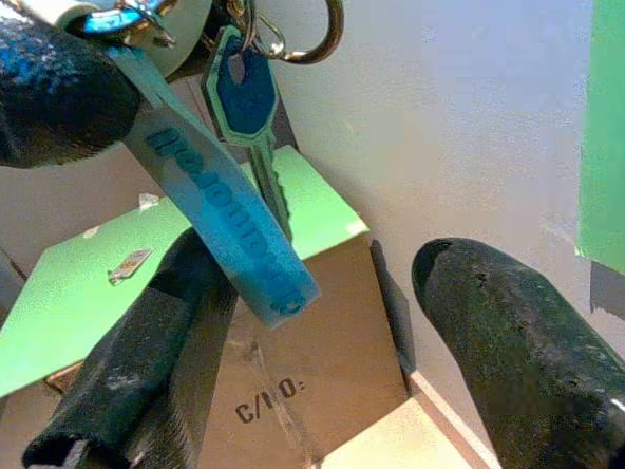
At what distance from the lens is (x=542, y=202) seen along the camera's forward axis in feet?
1.071

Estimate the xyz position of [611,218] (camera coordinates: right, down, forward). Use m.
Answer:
(0.184, -0.010, 0.264)

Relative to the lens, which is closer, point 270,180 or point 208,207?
point 208,207

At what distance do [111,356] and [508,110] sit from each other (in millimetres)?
329

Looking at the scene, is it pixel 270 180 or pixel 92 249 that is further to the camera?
pixel 92 249

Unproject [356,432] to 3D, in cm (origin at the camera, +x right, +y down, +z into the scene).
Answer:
(8.6, 39.1, 84.4)

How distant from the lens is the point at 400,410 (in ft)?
2.840

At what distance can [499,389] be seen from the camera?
0.069 meters

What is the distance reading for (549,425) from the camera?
6.0 cm

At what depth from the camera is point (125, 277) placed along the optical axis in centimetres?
69.4

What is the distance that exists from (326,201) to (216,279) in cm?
60.9

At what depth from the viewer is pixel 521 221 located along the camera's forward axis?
1.181 feet

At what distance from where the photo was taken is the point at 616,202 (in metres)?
0.256

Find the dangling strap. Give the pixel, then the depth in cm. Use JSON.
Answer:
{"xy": [224, 224], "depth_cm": 7.5}

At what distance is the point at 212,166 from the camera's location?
0.237ft

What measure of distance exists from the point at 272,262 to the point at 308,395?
715 millimetres

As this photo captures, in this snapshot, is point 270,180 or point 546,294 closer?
point 546,294
